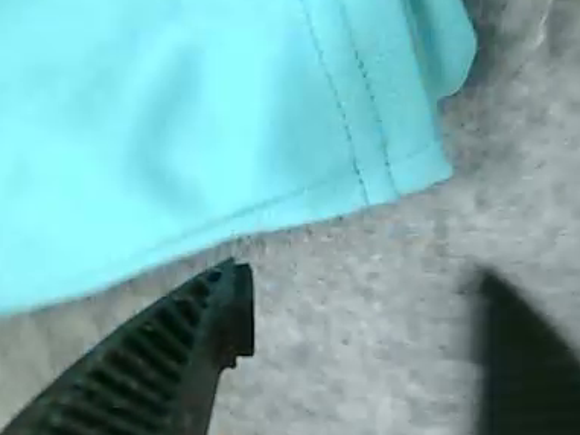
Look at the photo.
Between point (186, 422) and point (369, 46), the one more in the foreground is point (186, 422).
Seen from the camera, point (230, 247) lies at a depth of seven inches.
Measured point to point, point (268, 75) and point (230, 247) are two inches apart.
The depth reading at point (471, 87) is six inches.
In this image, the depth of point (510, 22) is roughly six inches.
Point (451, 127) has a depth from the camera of seven inches.
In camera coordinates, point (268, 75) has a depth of six inches.
